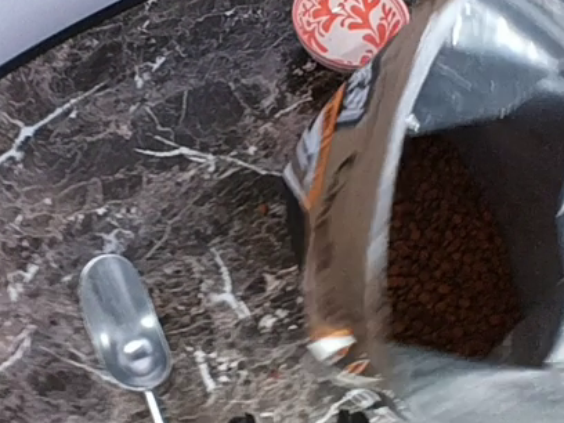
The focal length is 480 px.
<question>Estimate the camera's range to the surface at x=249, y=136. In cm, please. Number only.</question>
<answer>45.1</answer>
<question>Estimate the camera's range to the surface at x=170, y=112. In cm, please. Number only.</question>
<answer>45.6</answer>
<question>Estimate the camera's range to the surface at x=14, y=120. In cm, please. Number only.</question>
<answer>45.3</answer>
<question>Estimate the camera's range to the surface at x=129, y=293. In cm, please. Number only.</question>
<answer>35.7</answer>
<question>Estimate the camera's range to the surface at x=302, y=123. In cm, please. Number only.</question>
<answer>45.4</answer>
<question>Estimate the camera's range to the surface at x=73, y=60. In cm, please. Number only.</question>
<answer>47.0</answer>
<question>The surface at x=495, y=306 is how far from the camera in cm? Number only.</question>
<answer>40.1</answer>
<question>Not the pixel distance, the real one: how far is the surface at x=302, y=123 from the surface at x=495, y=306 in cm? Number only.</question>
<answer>25.3</answer>
